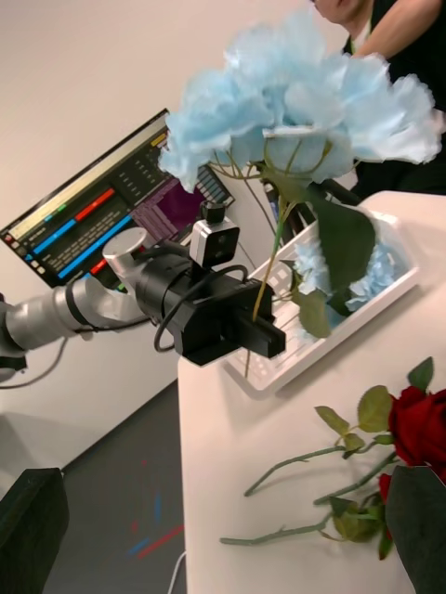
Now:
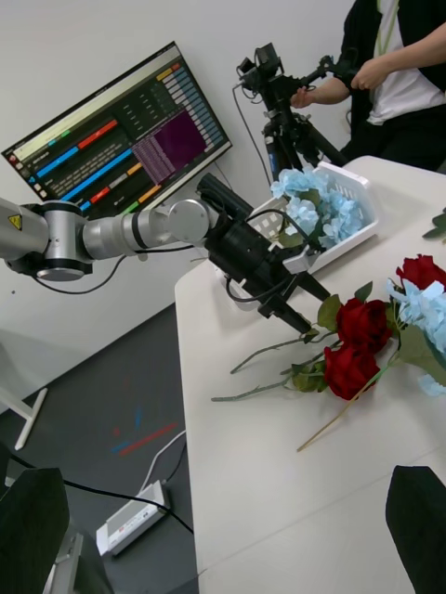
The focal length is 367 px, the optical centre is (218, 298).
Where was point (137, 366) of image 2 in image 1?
[155, 443]
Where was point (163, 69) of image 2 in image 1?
[156, 135]
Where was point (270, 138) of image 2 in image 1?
[270, 186]
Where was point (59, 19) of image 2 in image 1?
[53, 103]
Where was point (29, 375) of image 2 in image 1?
[43, 460]
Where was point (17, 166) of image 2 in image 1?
[13, 245]
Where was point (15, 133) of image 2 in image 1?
[16, 213]
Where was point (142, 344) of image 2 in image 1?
[160, 417]
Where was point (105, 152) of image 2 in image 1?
[103, 221]
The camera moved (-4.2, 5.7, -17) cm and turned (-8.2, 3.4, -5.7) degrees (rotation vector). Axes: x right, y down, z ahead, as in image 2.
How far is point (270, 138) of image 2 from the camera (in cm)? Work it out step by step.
In image 1: (270, 186)
Lens distortion: small
Corrected for the turn = (270, 186) rotated by (8.2, -3.4, 5.7) degrees = (264, 132)
Shift in x = 264 - 270 = -6 px, too small to triangulate
Depth: about 119.3 cm
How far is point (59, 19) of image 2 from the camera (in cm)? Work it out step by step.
In image 1: (53, 103)
Lens distortion: small
Corrected for the turn = (53, 103) rotated by (8.2, -3.4, 5.7) degrees = (34, 3)
Shift in x = 34 - 59 = -25 px
Pixels from centre = 34 - 218 = -184 px
Depth = (focal length * move right - pixels from centre * move ahead) / shift = (367 * (-4.2) - (-184) * (-17)) / (-25) = (-1541.4 - 3128) / (-25) = -4669.4 / (-25) = 186.8 cm
